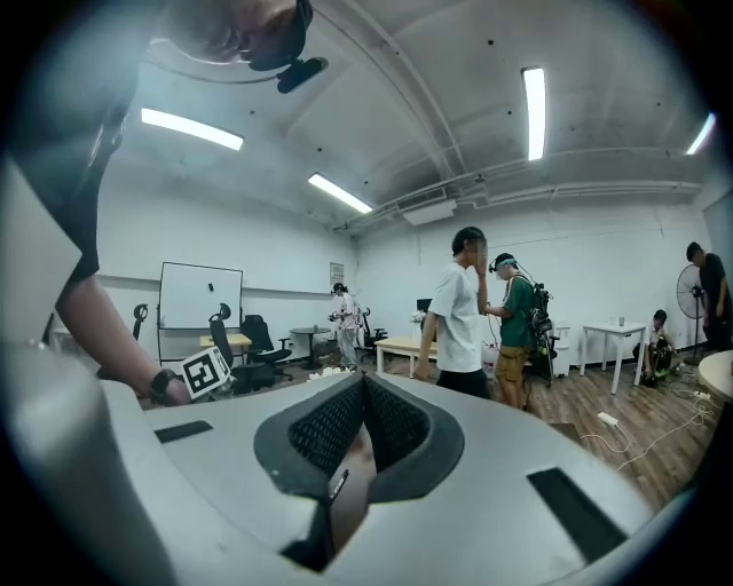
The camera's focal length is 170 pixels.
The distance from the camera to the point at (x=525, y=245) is 2.28 metres.
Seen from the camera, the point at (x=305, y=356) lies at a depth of 3.42 metres.
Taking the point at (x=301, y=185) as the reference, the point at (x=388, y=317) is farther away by 1.12 metres.
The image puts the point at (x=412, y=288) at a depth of 3.64 metres.
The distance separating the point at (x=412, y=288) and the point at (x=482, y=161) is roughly 2.83 metres.
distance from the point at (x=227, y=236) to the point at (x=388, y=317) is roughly 3.62 metres
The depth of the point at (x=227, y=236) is 2.38 metres.
